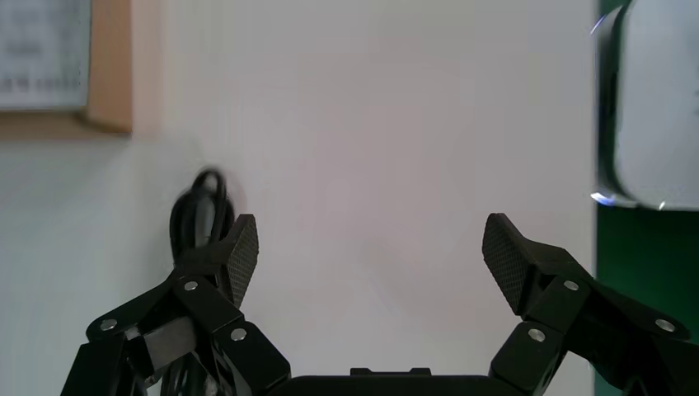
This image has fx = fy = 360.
The spot at pixel (255, 46) has a depth from the camera of 11.5 inches.
Of the spot at pixel (391, 188) and the spot at pixel (135, 313), the more remote from the camera is the spot at pixel (391, 188).
The spot at pixel (227, 185) lies at roughly 11.6 inches from the camera.
The spot at pixel (314, 129) is at a depth of 11.5 inches.
Along the camera's viewing axis, the spot at pixel (368, 346) is 11.7 inches out.
Going straight from the spot at pixel (135, 313) to the spot at pixel (368, 346) covers 9.1 inches.
